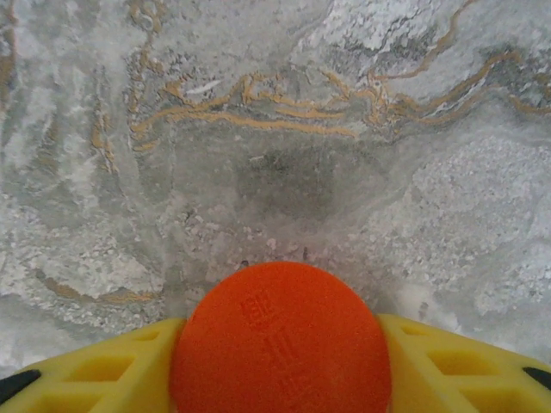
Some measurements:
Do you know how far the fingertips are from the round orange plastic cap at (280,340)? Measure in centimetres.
around 1.4 cm
